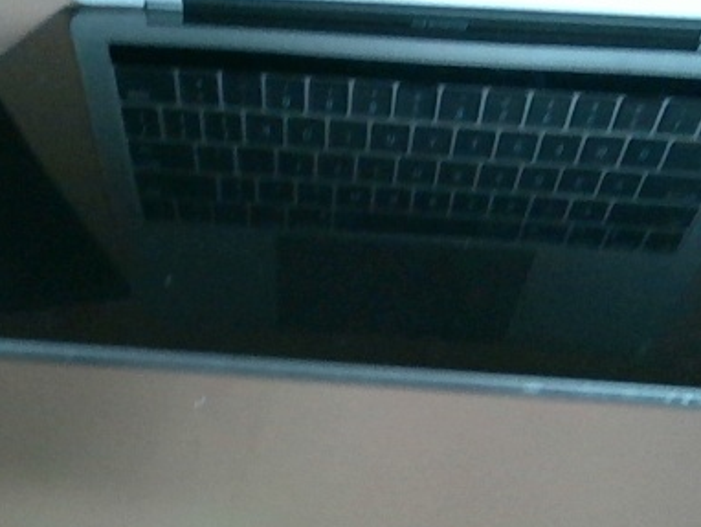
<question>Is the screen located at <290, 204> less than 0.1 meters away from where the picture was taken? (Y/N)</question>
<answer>N.</answer>
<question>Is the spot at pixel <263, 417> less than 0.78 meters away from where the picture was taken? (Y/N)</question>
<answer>Y.</answer>
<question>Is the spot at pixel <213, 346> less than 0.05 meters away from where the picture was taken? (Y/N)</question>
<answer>N.</answer>
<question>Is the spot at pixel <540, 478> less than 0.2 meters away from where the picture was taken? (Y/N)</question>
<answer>N.</answer>
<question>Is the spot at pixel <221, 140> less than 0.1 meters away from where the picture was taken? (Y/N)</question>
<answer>N.</answer>
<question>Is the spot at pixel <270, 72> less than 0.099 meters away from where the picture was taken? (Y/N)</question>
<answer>N.</answer>
